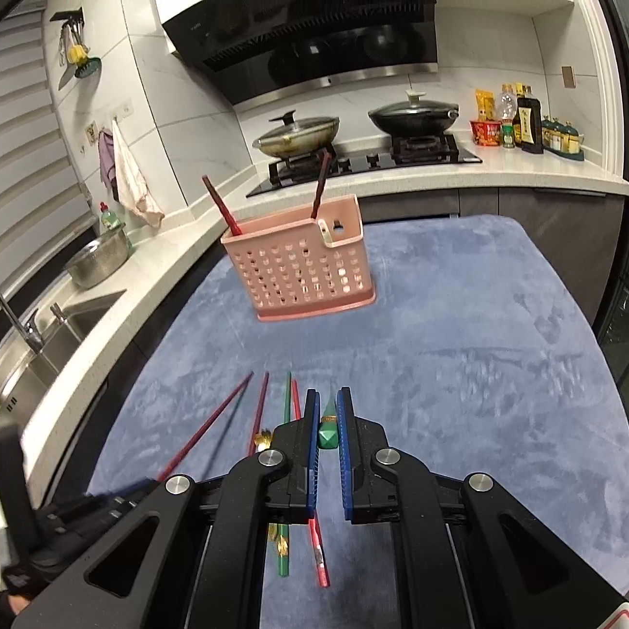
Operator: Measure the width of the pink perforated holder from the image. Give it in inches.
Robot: 7.2 inches
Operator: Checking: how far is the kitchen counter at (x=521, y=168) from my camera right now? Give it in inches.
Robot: 25.1 inches
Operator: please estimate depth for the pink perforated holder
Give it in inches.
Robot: 15.2 inches
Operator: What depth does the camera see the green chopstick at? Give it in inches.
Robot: 4.3 inches
